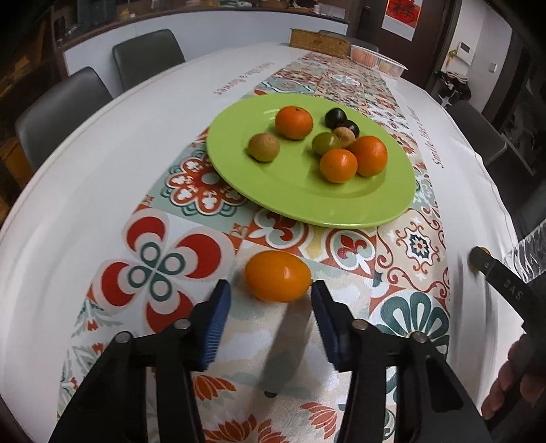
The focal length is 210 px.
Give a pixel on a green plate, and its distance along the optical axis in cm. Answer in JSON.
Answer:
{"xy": [296, 204], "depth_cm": 14.5}

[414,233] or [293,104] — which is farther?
[293,104]

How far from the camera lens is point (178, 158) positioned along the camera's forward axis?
0.612 ft

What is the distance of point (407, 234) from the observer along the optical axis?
0.16 meters

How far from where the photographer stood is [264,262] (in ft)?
0.36

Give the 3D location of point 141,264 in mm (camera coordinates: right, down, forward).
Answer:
(-93, 24, 128)

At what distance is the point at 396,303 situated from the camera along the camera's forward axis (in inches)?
5.07

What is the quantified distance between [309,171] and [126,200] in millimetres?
170

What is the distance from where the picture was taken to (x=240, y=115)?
8.08 inches

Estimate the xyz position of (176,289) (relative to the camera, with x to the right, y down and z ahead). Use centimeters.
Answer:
(-6.1, 3.8, 12.3)

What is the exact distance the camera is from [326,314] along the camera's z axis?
86mm

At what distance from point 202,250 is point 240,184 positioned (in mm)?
54

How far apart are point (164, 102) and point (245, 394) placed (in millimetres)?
379

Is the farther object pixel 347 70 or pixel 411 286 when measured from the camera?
pixel 347 70

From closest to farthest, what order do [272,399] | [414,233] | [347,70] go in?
[272,399], [414,233], [347,70]

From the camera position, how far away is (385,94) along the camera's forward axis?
1.285ft

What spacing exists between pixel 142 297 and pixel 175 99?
12.17 inches

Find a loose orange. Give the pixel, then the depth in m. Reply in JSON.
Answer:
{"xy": [276, 276], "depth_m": 0.108}

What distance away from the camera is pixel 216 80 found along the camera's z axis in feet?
1.04
